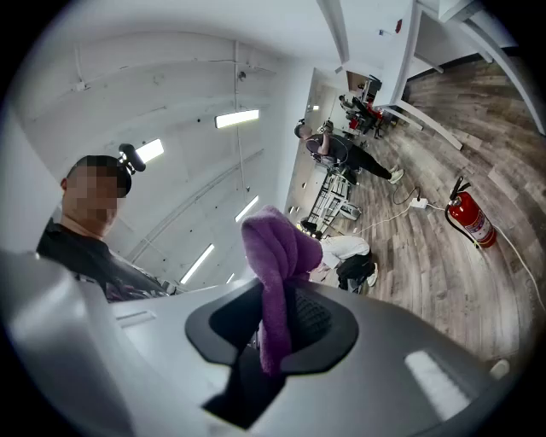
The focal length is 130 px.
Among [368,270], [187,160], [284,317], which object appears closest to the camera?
[284,317]

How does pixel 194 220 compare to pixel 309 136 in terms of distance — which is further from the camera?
pixel 194 220

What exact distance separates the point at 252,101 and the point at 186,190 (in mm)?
2647

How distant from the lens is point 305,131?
1733 mm

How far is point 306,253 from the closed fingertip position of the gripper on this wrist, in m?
0.04

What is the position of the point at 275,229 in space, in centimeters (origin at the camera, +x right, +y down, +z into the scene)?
(-0.1, 1.1, 10.2)

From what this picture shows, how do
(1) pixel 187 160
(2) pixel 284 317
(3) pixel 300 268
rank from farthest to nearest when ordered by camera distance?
(1) pixel 187 160, (3) pixel 300 268, (2) pixel 284 317

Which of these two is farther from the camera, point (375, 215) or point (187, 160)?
point (187, 160)

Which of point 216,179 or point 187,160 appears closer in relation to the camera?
point 187,160

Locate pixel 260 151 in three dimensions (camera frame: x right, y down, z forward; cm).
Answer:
(-57.7, -226.0, 431.9)

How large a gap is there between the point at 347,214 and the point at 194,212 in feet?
11.93

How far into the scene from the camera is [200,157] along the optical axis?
2.41 m

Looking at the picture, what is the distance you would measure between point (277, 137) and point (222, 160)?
1.98 m

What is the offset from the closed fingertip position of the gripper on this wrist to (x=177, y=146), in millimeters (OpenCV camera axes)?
(-1774, -1277, 1704)

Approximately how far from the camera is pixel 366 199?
245.9cm

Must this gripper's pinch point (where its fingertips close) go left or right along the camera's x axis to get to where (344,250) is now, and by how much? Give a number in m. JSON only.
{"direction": "right", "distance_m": 0.769}

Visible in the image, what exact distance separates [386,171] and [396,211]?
27.01 inches

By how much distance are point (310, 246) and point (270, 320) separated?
0.07 meters

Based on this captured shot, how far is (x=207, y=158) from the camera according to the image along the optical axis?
2581mm

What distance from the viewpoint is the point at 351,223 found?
2.76m

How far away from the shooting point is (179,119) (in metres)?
1.57

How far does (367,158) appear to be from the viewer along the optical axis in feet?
4.92

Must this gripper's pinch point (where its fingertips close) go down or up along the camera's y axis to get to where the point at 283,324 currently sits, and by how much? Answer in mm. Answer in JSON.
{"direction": "down", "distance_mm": 36}

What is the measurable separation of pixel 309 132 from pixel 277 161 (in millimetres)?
2786

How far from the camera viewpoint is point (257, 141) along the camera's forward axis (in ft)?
12.70

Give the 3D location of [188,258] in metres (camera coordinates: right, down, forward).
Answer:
(-2.643, 1.304, 3.351)

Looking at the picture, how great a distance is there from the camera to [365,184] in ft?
9.32
